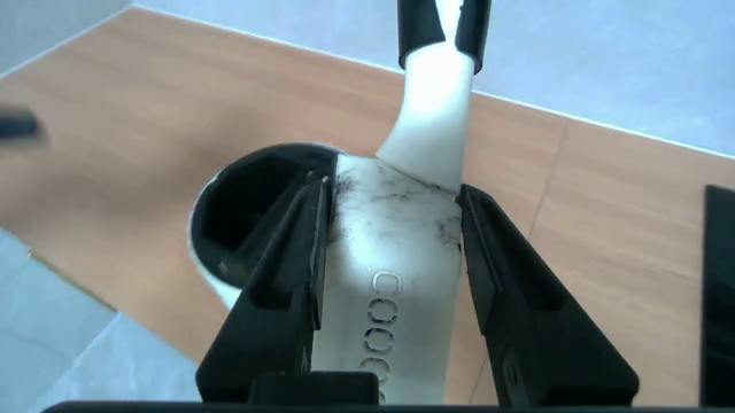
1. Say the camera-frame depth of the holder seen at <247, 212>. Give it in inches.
That's 12.3 in.
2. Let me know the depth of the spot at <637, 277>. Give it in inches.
That's 18.0 in.
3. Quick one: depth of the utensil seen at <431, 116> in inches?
I'd say 4.6 in.
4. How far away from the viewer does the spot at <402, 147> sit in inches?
Roughly 4.6 in.
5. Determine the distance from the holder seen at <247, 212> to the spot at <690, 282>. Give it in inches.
Just about 20.4 in.
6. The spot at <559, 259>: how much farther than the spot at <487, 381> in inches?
Roughly 3.4 in.
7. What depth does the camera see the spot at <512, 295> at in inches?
Around 3.3 in.
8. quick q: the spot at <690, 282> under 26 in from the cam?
Yes.
